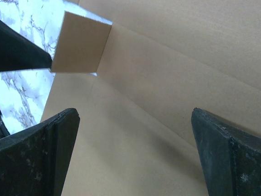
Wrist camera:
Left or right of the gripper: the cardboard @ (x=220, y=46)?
right

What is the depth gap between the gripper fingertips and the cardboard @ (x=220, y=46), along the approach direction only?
33 mm

